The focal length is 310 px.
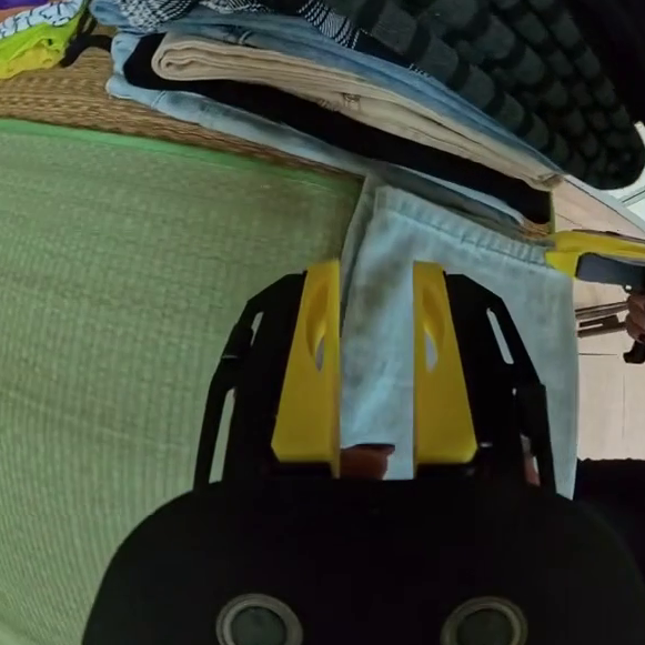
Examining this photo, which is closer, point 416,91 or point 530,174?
point 416,91

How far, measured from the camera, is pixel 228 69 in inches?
5.52

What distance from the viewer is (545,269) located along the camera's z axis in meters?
0.242

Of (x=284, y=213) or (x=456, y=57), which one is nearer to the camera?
(x=456, y=57)

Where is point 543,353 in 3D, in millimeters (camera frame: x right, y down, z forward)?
(191, 34, 230)

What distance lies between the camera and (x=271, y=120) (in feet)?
0.641

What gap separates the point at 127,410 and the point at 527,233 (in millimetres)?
357

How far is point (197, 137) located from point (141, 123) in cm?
5.3

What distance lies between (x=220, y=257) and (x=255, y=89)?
0.116 metres

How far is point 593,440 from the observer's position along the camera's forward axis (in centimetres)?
109.1

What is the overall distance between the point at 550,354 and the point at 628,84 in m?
0.227

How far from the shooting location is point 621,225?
1.329 m

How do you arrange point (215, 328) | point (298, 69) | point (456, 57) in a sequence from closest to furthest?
1. point (456, 57)
2. point (298, 69)
3. point (215, 328)

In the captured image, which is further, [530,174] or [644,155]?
[530,174]

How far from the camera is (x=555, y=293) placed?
0.795ft

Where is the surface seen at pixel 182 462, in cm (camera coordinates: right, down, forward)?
(-8.8, 8.7, 17.8)

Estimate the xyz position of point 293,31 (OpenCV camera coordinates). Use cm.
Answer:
(-2.3, -15.4, 12.2)

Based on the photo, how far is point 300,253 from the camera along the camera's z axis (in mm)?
213

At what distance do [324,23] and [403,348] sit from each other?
0.198 metres

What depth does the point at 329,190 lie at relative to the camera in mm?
226

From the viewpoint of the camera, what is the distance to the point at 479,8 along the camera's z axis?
0.082 m

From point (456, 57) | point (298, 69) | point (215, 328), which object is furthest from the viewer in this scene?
point (215, 328)

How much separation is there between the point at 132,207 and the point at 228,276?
8.9 cm
